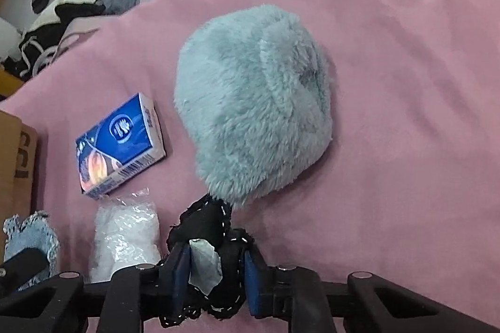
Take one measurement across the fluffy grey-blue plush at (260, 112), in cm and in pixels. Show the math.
Physical size: about 8.7 cm
Endpoints: (227, 14), (286, 186)
Apparent size = sqrt((286 - 227)^2 + (186 - 14)^2) = 182 px
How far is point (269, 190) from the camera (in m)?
0.16
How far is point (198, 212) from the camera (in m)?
0.15
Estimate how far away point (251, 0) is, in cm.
23.4
